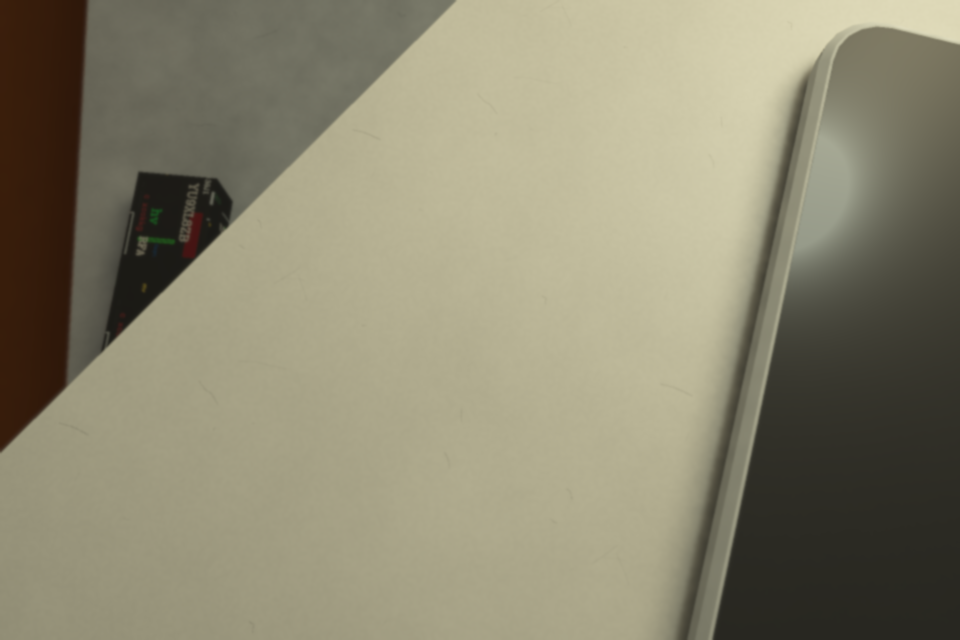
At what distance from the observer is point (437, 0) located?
58.1 cm

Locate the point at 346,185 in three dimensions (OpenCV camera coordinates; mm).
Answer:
(-23, -23, 161)

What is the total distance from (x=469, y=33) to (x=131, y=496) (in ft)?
0.33

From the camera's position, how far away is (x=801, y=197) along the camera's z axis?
0.15m

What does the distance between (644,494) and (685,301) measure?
0.109ft

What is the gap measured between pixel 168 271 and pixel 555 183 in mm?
383

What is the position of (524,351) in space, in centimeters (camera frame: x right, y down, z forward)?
(0.7, 0.5, 15.3)

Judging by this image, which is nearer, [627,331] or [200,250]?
[627,331]

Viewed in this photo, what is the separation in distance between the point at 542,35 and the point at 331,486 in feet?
0.29

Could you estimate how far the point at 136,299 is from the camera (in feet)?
1.62

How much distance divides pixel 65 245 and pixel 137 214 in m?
0.52

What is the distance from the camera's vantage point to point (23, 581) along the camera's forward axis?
144mm

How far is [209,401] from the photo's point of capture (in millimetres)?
151

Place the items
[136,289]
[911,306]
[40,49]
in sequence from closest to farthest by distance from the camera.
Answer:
[911,306] → [136,289] → [40,49]

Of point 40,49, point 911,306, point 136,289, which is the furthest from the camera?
point 40,49

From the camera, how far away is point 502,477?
147 millimetres

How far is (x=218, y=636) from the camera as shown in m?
0.14

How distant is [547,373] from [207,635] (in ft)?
0.22

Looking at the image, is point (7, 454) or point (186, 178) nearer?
point (7, 454)

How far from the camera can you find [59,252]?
37.44 inches

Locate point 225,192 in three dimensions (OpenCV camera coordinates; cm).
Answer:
(-14.6, -7.3, 52.9)

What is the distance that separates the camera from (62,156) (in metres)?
0.97
